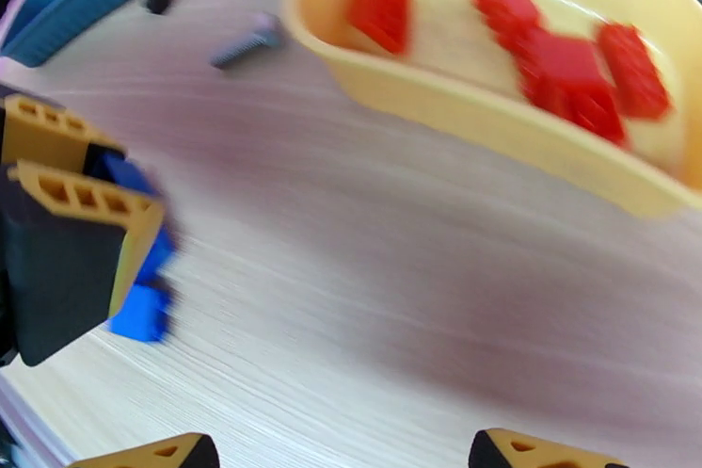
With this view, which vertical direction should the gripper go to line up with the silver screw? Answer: Up
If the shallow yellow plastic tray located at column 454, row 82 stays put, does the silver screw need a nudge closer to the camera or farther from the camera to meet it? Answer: Closer
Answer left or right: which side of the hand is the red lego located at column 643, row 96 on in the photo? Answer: Right
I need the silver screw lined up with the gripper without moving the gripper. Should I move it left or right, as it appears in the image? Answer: Right
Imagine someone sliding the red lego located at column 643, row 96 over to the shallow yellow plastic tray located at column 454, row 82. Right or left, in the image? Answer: Left
